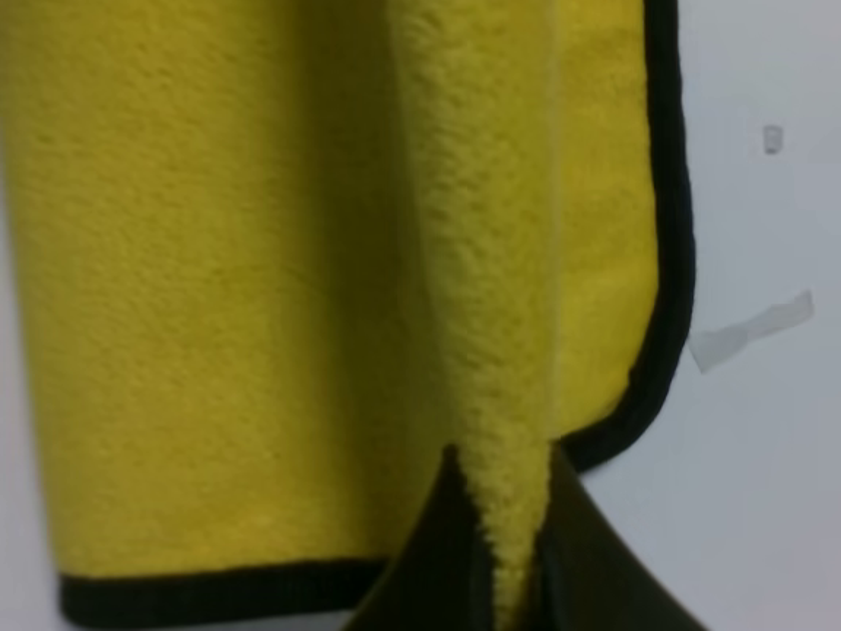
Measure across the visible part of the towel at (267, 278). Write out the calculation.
True span: about 14.5 cm
Endpoints: (18, 278), (692, 278)
Apparent span = 692 - 18 = 674 px
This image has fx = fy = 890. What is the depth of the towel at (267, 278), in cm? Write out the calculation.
Depth = focal length * true span / apparent span = 890 * 14.5 / 674 = 19.1 cm
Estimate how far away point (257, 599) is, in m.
0.18
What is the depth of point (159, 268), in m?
0.17
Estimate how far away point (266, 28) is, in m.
0.17
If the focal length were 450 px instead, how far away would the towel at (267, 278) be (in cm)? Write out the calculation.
Depth = focal length * true span / apparent span = 450 * 14.5 / 674 = 9.7 cm
